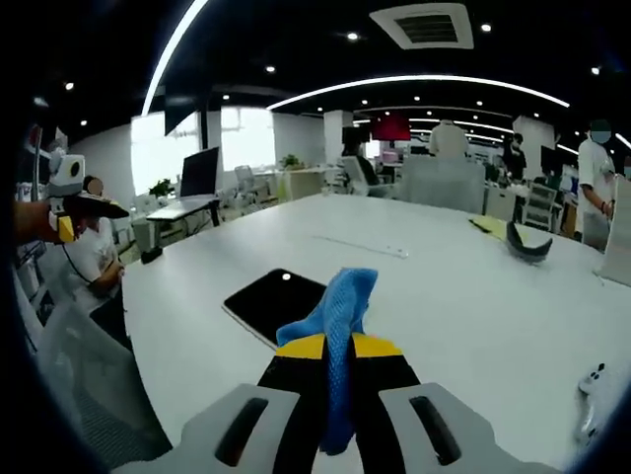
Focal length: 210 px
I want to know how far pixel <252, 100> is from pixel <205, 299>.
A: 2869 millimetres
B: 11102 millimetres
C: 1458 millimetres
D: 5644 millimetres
D
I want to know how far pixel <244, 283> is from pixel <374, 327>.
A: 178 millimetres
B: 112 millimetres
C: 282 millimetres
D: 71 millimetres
C
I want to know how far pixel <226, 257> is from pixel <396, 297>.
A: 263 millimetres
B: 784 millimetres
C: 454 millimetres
C
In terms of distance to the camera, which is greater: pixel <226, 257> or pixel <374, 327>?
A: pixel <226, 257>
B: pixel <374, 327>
A
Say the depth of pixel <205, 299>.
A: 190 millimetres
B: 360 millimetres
B
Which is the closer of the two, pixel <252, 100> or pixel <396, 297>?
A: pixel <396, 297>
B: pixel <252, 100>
A
